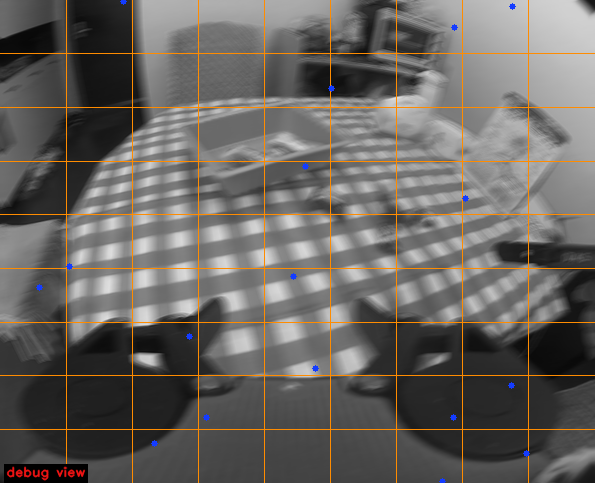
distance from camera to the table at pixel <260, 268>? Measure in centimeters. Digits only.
35.4
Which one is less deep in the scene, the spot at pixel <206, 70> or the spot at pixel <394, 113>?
spot at pixel <394, 113>
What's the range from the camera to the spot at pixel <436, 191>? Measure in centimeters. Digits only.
52.0
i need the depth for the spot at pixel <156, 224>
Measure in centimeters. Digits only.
38.2
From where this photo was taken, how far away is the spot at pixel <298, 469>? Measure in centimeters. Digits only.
3.5
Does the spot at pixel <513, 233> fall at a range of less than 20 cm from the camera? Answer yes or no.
No
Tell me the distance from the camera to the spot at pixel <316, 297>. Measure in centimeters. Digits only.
32.9
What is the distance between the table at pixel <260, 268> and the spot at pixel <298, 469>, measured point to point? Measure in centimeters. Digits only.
32.2
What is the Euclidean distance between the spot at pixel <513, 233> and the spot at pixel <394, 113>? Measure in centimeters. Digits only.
40.7
